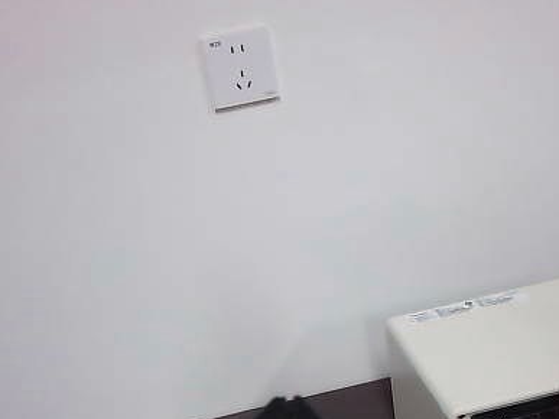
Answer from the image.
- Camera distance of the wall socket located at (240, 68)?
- 83.1 cm
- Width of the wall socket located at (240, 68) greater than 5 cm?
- Yes
